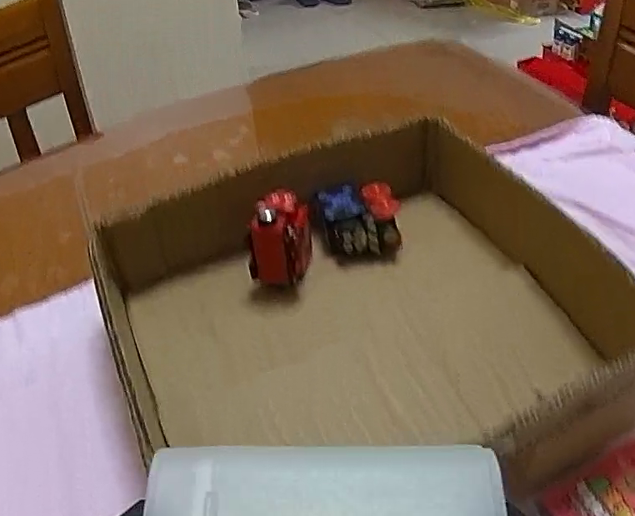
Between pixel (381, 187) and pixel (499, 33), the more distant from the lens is pixel (499, 33).
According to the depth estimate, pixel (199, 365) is 348 mm from the camera.
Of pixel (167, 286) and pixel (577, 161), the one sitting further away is pixel (577, 161).
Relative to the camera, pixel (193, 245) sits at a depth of 408 mm.
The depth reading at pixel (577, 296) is 336 mm.
